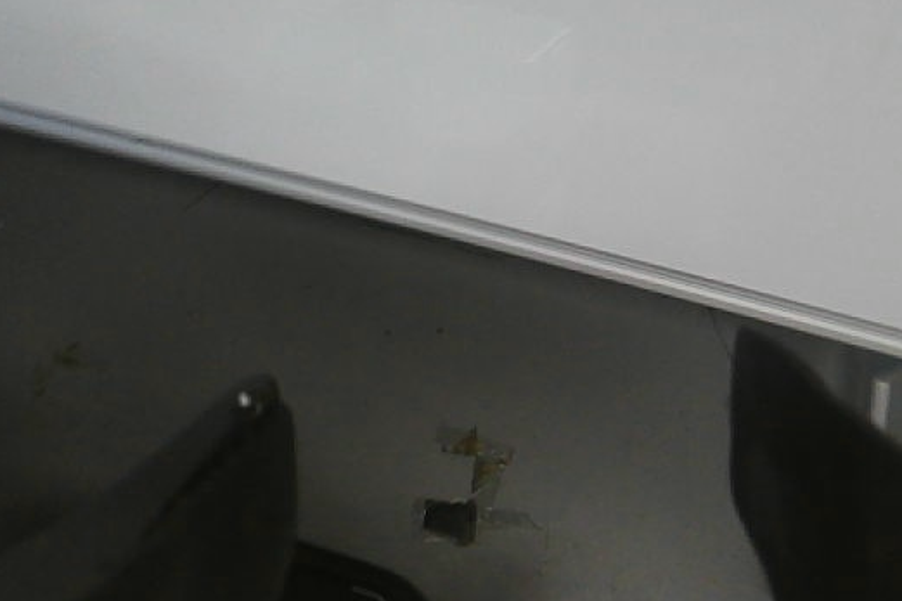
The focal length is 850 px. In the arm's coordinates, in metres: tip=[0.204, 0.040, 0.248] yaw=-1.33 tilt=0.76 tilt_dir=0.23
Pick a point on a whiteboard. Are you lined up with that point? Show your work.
Whiteboard: at (722, 52)
Going straight down, the gripper lands at: (514, 543)
Offset right in the image ~ 0.090 m
Offset up in the image ~ 0.177 m
Image right, in the arm's axes = (cos(yaw), sin(yaw)) = (cos(-1.33), sin(-1.33)) = (0.238, -0.971)
Image up, in the arm's axes = (-sin(yaw), cos(yaw)) = (0.971, 0.238)
Move = offset right * image right + offset up * image up = 0.090 * (0.238, -0.971) + 0.177 * (0.971, 0.238) = (0.193, -0.045) m
Target = tip + move = (0.204, 0.040) + (0.193, -0.045) = (0.397, -0.005) m
Length of the move = sqrt(0.193**2 + (-0.045)**2) = 0.198 m
Lined up (within 0.02 m)? 0.198 >= 0.02, so no
